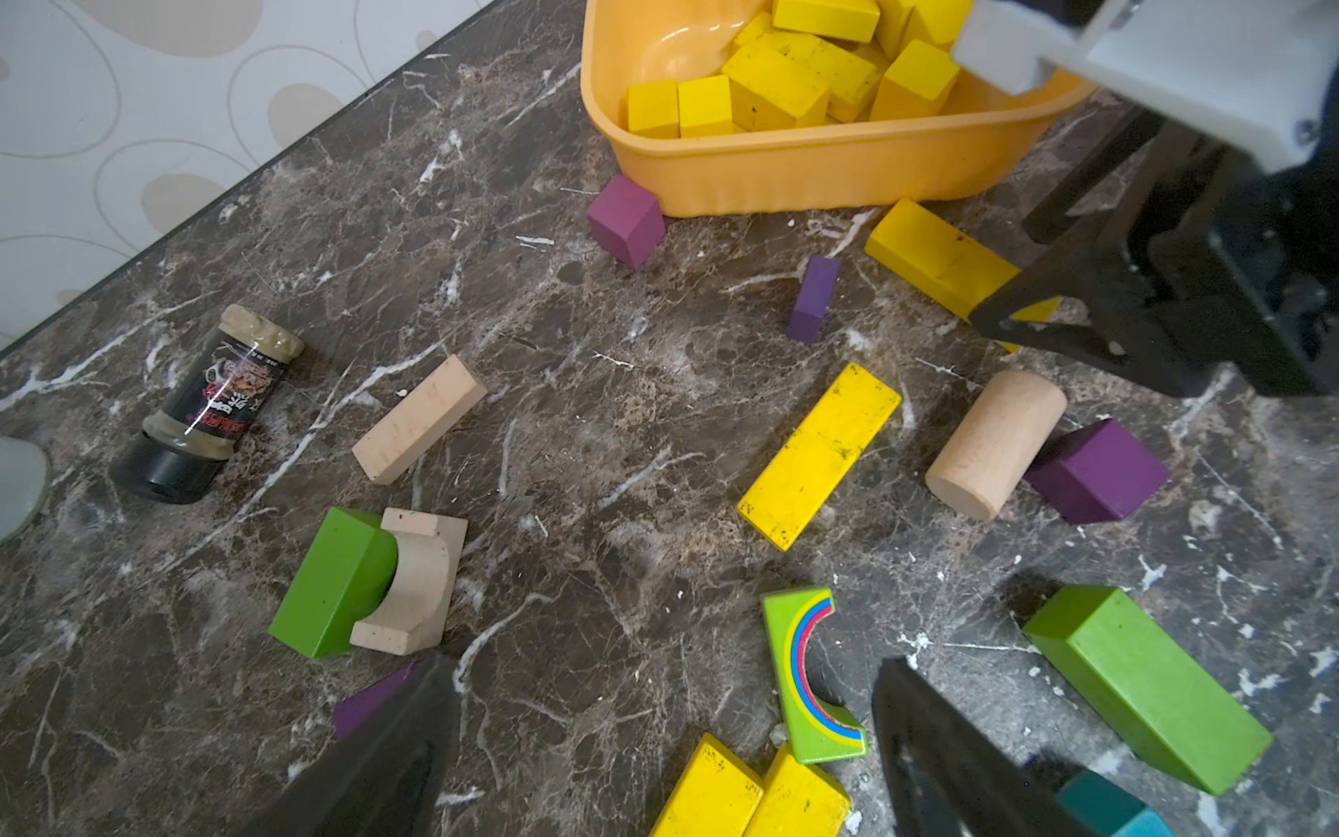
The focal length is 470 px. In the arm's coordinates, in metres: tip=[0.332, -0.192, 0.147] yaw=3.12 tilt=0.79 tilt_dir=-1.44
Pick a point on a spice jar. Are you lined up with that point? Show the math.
Spice jar: at (210, 406)
Going straight down, the gripper lands at: (709, 621)
Offset right in the picture ≈ -0.270 m
Offset up in the picture ≈ 0.103 m
Picture right, in the arm's axes = (cos(yaw), sin(yaw)) = (cos(3.12), sin(3.12)) = (-1.000, 0.022)
Picture up, in the arm's axes = (-sin(yaw), cos(yaw)) = (-0.022, -1.000)
Move = offset right × picture right + offset up × picture up = -0.270 × (-1.000, 0.022) + 0.103 × (-0.022, -1.000) = (0.268, -0.109) m
Target = tip + move = (0.332, -0.192) + (0.268, -0.109) = (0.600, -0.301) m
Distance to move = √(0.268² + (-0.109)²) = 0.289 m
Lined up (within 0.02 m)? 0.289 ≥ 0.02, so no
